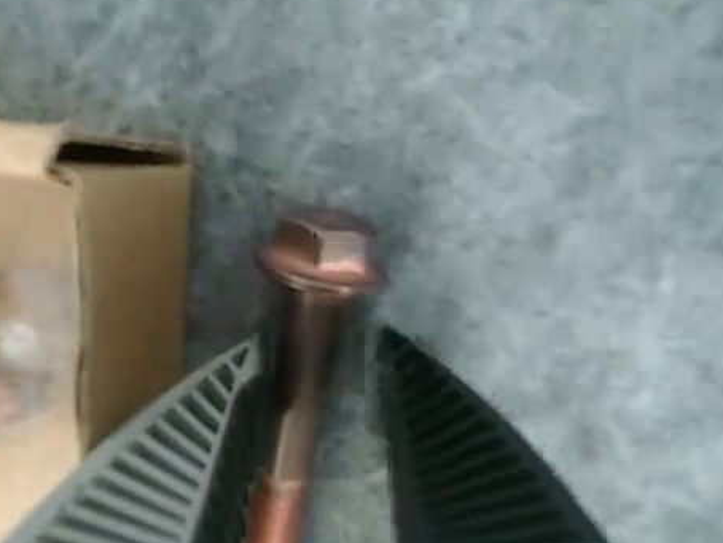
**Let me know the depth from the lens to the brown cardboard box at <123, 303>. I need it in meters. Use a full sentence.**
From the lens, the brown cardboard box at <123, 303> is about 0.118 meters away.

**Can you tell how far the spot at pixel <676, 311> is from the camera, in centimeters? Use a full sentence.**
The distance from the camera to the spot at pixel <676, 311> is 13.6 centimeters.

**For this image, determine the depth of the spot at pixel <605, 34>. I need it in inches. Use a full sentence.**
From where the picture was taken, the spot at pixel <605, 34> is about 5.0 inches away.

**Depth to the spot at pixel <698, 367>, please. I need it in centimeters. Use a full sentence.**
Measured from the camera, the spot at pixel <698, 367> is 13.7 centimeters away.

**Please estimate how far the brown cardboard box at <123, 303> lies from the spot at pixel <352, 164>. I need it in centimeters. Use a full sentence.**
The spot at pixel <352, 164> lies at a distance from the brown cardboard box at <123, 303> of about 5.1 centimeters.

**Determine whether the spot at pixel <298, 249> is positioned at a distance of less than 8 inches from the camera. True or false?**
True

